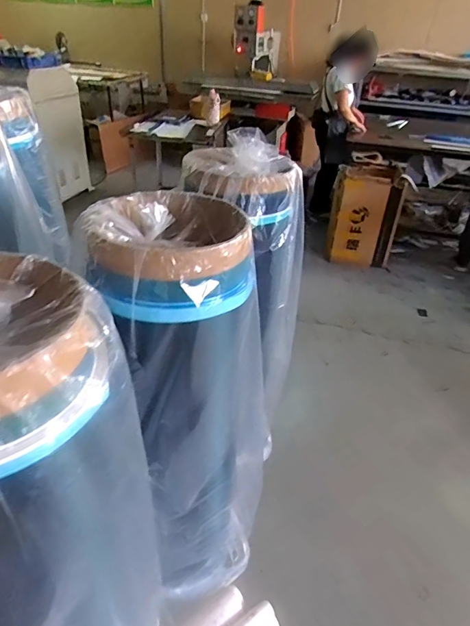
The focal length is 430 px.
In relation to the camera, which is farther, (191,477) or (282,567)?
(282,567)

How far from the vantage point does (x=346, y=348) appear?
7.222 ft

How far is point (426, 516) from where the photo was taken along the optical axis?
1588mm

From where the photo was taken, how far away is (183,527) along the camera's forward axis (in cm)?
113.0

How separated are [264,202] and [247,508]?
0.95 metres

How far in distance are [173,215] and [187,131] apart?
2070mm

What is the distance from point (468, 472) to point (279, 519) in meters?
0.78

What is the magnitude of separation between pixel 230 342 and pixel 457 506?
4.097 feet

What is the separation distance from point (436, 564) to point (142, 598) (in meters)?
1.11

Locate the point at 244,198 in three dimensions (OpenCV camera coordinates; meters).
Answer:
(0.022, -0.275, 1.035)

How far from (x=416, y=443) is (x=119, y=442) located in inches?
58.70

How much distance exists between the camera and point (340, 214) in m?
2.71

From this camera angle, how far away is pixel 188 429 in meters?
0.99

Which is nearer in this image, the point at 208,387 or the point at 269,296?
the point at 208,387

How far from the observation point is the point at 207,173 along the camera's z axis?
103.9 cm

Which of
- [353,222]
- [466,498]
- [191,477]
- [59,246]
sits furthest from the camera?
[353,222]

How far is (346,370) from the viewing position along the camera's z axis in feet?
7.07

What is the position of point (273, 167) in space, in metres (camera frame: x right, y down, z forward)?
(0.097, -0.371, 1.094)

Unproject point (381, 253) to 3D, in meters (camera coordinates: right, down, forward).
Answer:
(0.923, -0.374, 2.708)

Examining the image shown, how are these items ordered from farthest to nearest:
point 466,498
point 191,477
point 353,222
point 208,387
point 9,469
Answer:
1. point 353,222
2. point 466,498
3. point 191,477
4. point 208,387
5. point 9,469

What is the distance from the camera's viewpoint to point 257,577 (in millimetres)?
1855

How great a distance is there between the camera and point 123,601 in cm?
81.8

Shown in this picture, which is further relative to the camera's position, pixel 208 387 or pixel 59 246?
pixel 59 246
